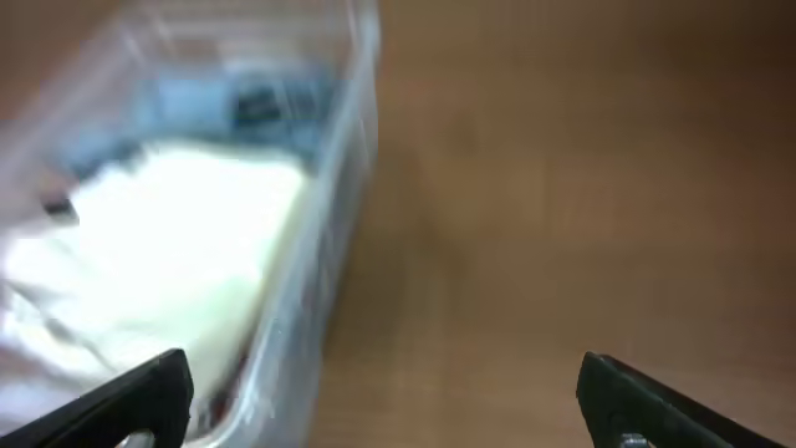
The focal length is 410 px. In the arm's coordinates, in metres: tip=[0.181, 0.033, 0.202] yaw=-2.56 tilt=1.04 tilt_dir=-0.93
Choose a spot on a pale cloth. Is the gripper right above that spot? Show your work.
Pale cloth: at (173, 248)
Going straight down, the gripper lands: below the picture
Error right in the picture ≈ -0.172 m
Error up in the picture ≈ 0.123 m
Picture right, in the arm's axes = (cos(yaw), sin(yaw)) = (cos(-2.56), sin(-2.56)) = (-0.836, -0.549)
Picture up, in the arm's axes = (-sin(yaw), cos(yaw)) = (0.549, -0.836)
Move = error right × picture right + error up × picture up = -0.172 × (-0.836, -0.549) + 0.123 × (0.549, -0.836) = (0.211, -0.008) m
Goal = tip + move = (0.181, 0.033) + (0.211, -0.008) = (0.392, 0.025) m
Length of the move = √(0.211² + (-0.008)²) = 0.211 m
Lined up (within 0.02 m)? 0.211 ≥ 0.02, so no
